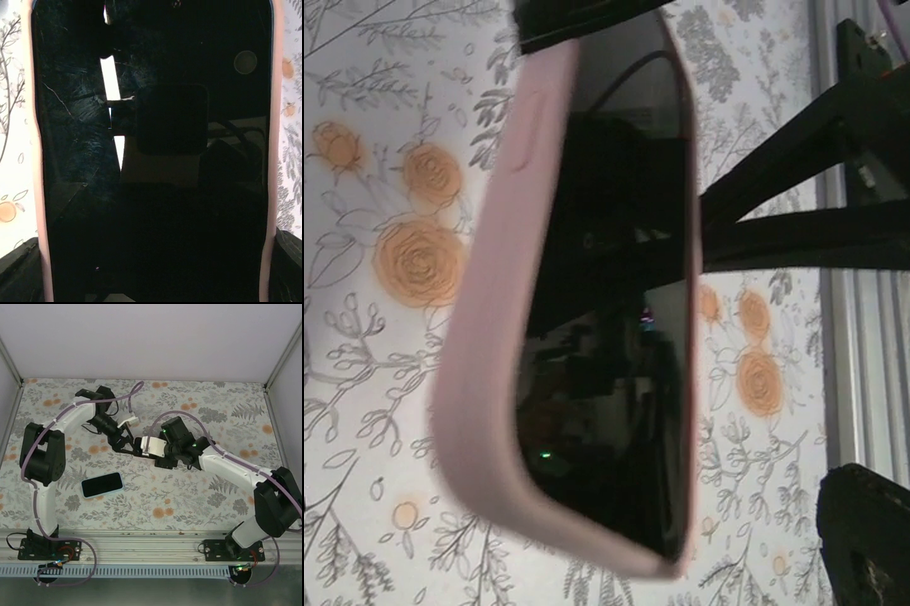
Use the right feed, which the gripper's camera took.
- Is the raised side button located at <522, 127> inside 0.09 meters of the manipulator's finger tips? Answer in JSON.
- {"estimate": true}
